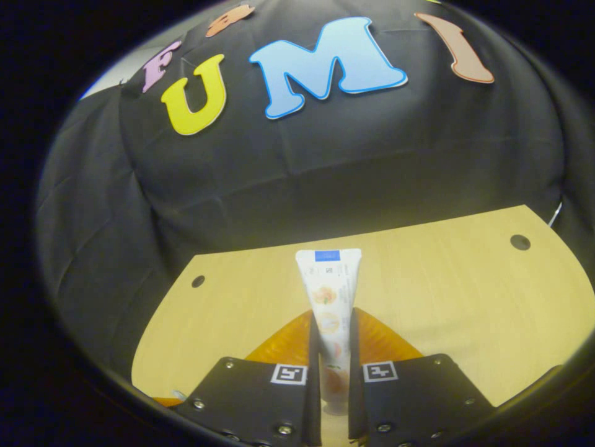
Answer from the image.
How far is pixel (487,186) beyond pixel (344,273) as seen from the camera?
Answer:
23.4 centimetres
I want the one farther from the camera, pixel (333,87) or pixel (232,248).
Answer:
pixel (232,248)
What's the camera-distance offset of pixel (385,93) beyond pixel (429,362)?
Answer:
28.0 centimetres
Work out how far pixel (246,239) is from the camera's viewpoint.
Answer:
69.6 centimetres
Next, the distance between pixel (246,239) and pixel (429,362).
Answer:
68.6 centimetres
